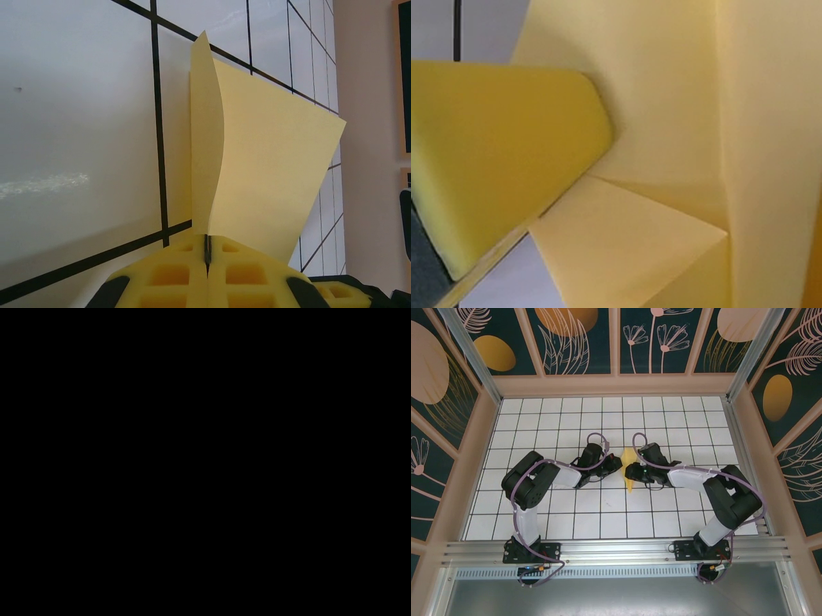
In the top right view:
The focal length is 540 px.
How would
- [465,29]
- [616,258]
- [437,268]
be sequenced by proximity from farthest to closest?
[465,29] > [616,258] > [437,268]

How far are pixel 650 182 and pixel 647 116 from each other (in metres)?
0.01

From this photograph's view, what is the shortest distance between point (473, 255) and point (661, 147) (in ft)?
0.13

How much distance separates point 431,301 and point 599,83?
5.0cm

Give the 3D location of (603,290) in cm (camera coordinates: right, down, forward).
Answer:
(-0.3, 2.7, 10.7)

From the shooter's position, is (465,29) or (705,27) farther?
(465,29)

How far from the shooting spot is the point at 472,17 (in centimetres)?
18.5

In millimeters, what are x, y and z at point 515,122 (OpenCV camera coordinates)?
(-16, -5, 94)

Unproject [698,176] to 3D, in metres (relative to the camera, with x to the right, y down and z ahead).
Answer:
(0.015, 0.004, 0.101)

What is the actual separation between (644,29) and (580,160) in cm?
2.7

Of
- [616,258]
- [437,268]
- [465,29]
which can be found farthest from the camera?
[465,29]

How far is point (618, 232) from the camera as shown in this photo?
0.11 m

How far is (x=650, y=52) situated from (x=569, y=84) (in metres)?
0.02

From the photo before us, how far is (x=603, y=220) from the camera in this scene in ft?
0.35

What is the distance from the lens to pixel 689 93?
0.10 meters

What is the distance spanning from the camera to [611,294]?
0.11 metres

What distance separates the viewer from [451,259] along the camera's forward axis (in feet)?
0.28

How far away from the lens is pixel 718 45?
0.333 feet

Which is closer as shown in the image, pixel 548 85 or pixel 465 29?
pixel 548 85

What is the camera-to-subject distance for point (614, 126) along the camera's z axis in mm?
107

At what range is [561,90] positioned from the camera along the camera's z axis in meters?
0.10

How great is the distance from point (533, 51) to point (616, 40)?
19 millimetres

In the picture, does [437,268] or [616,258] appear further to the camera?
[616,258]
